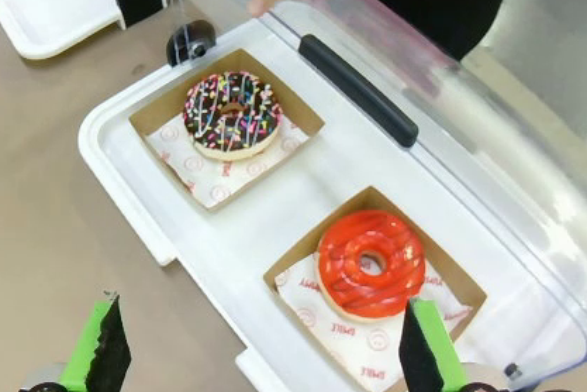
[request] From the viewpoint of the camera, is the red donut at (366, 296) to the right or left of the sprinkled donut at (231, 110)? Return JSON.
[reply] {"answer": "right"}
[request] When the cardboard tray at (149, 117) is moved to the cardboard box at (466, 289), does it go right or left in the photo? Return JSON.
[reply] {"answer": "right"}
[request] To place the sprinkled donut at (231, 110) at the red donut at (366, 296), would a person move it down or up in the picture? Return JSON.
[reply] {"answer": "down"}
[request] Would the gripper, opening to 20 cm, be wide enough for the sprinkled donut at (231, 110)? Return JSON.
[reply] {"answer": true}
